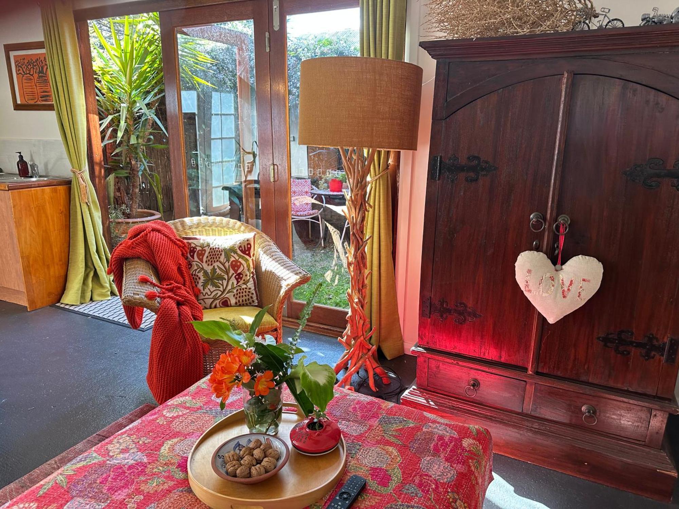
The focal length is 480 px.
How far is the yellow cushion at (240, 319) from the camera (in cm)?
230.3
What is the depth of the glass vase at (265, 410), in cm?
125.5
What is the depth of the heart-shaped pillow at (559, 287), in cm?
175.2
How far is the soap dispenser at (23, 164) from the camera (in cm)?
385.5
